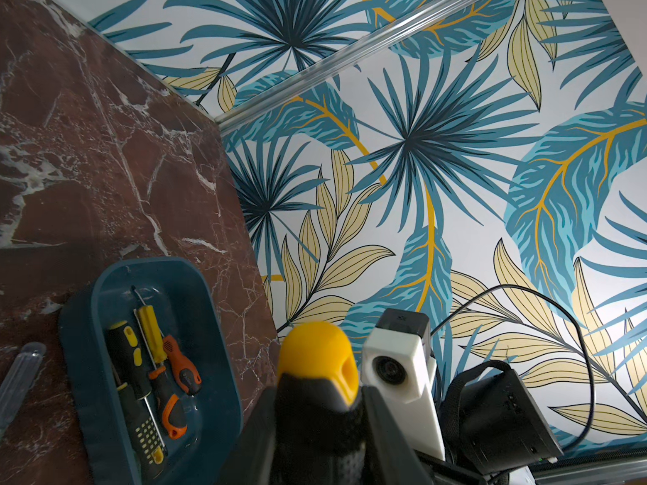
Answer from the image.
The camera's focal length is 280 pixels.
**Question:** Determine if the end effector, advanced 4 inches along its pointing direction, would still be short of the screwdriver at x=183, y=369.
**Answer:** yes

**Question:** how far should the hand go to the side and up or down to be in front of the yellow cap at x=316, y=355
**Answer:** Roughly 0.0 inches to the left and 1.2 inches up.

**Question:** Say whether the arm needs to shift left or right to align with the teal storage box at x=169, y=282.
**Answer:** left

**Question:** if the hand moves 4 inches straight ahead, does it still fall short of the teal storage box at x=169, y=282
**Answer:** yes

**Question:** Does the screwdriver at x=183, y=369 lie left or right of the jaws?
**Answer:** Easy: left.

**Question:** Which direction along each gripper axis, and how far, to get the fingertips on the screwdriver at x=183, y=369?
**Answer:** Using the gripper's own axes, the move from the fingertips to the screwdriver at x=183, y=369 is 7.1 inches to the left, 8.7 inches down and 7.6 inches forward.

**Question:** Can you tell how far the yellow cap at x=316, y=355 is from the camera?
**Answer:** 2.9 inches from the camera.

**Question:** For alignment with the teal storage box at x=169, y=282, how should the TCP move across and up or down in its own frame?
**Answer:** The sideways and vertical offset from the gripper's axis to the teal storage box at x=169, y=282 is 8.2 inches to the left and 5.4 inches down.

